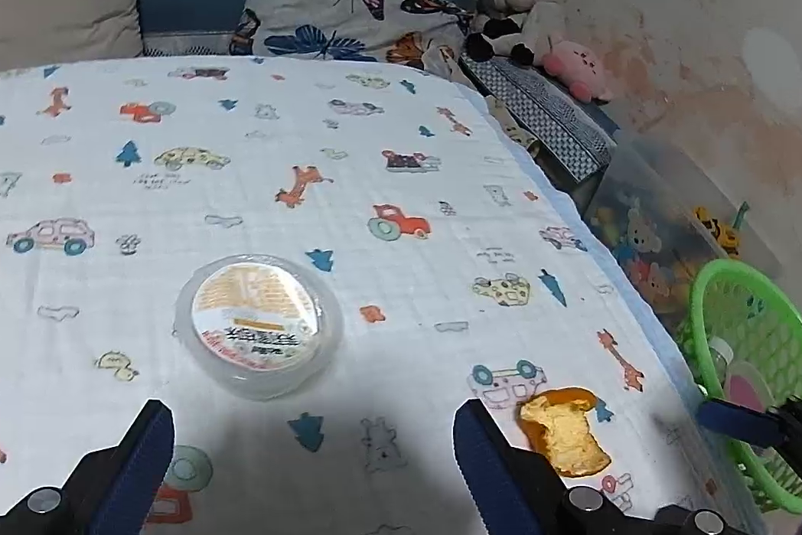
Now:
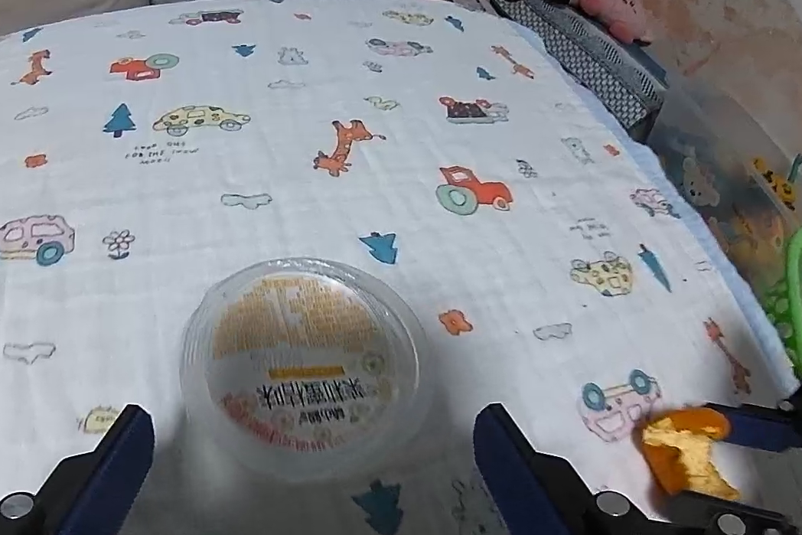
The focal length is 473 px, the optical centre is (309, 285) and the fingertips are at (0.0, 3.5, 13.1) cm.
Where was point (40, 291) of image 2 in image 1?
[67, 272]
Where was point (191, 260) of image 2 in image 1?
[182, 259]
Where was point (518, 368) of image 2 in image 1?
[419, 349]
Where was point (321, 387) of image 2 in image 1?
[268, 335]
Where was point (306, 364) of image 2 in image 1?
[259, 320]
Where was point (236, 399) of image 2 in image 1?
[211, 334]
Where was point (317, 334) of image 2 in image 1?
[267, 303]
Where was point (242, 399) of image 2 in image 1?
[215, 334]
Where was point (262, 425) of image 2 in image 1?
[227, 349]
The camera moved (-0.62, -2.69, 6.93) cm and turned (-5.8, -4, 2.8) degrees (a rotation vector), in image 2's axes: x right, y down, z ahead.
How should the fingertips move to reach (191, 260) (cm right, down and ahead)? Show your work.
Match in image 1: (182, 259)
Lens distortion: small
With the camera's turn undone = (182, 259) rotated by (5.8, 4, -2.8) degrees = (213, 217)
Disparity in y = 217 - 260 = -43 px
Pixels from centre = 217 - 285 = -68 px
Depth = (focal length * move down - pixels from centre * move ahead) / disparity = (473 * (-2.69) - (-68) * 6.93) / (-43) = (-1272.37 - (-471.24)) / (-43) = -801.13 / (-43) = 18.6 cm
Right of the camera ≈ -4.8 cm
Down from the camera ≈ -1.0 cm
From the fingertips = (right, down, depth) - fingertips = (-4.8, -1.0, 18.6) - (0.0, 3.5, 13.1) = (-4.8, -4.5, 5.5) cm
Between the fingers? no
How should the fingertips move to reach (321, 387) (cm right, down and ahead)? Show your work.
Match in image 1: (268, 335)
Lens distortion: small
With the camera's turn undone = (268, 335) rotated by (5.8, 4, -2.8) degrees = (303, 288)
Disparity in y = 288 - 387 = -99 px
Pixels from centre = 288 - 285 = 3 px
Depth = (focal length * move down - pixels from centre * move ahead) / disparity = (473 * (-2.69) - 3 * 6.93) / (-99) = (-1272.37 - 20.79) / (-99) = -1293.16 / (-99) = 13.1 cm
Right of the camera = (x - centre x) * depth / focal length = (321 - 309) * 13.1 / 473 = 0.3 cm
Down from the camera = (y - centre y) * depth / focal length = (387 - 285) * 13.1 / 473 = 2.8 cm
From the fingertips = (right, down, depth) - fingertips = (0.3, 2.8, 13.1) - (0.0, 3.5, 13.1) = (0.3, -0.7, 0.0) cm
Between the fingers? yes
